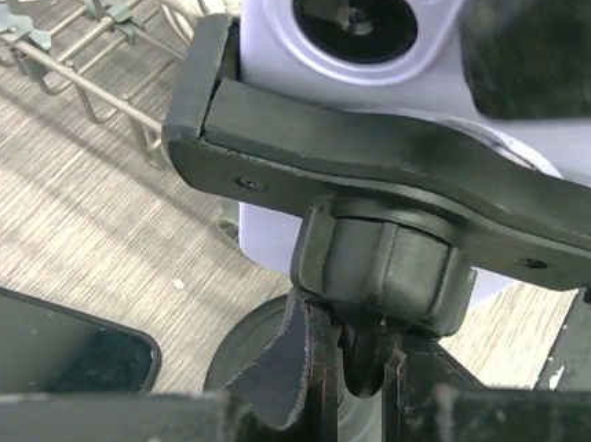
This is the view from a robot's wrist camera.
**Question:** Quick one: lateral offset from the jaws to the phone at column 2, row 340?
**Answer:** left 164 millimeters

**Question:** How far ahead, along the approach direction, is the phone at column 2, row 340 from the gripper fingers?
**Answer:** 40 millimeters

